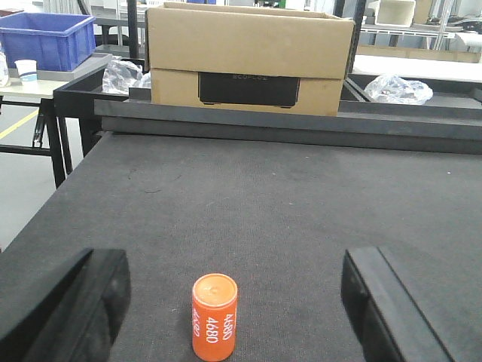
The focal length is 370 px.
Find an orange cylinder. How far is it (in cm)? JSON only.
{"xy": [215, 316], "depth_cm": 35.5}
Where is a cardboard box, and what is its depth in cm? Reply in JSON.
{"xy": [248, 56], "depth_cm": 84.1}
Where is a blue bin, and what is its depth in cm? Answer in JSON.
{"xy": [45, 37], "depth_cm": 133.2}
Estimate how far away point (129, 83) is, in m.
1.350
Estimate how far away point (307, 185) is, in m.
0.736
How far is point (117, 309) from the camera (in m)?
0.098
